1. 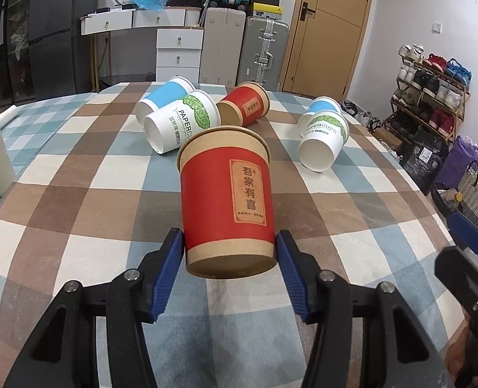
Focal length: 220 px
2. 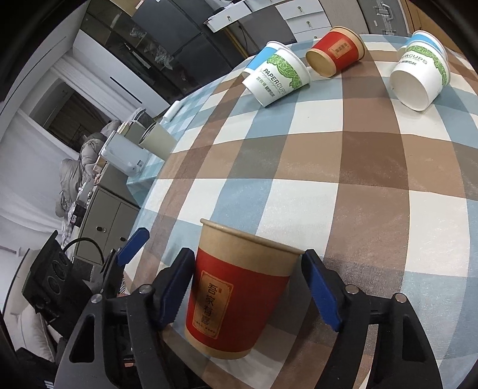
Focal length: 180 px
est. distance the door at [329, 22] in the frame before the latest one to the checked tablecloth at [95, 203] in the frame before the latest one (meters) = 3.249
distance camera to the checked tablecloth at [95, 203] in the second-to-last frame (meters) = 0.202
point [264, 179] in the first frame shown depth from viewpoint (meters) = 0.135
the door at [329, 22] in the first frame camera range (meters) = 2.011
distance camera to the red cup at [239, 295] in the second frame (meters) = 0.092
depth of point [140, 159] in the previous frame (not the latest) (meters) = 0.269
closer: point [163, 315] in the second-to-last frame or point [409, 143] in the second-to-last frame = point [163, 315] in the second-to-last frame
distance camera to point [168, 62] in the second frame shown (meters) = 1.766
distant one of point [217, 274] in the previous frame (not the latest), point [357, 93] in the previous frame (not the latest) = point [357, 93] in the previous frame (not the latest)
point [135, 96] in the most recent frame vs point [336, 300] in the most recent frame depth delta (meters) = 2.257
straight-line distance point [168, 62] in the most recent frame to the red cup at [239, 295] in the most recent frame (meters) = 2.843
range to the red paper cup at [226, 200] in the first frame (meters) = 0.116
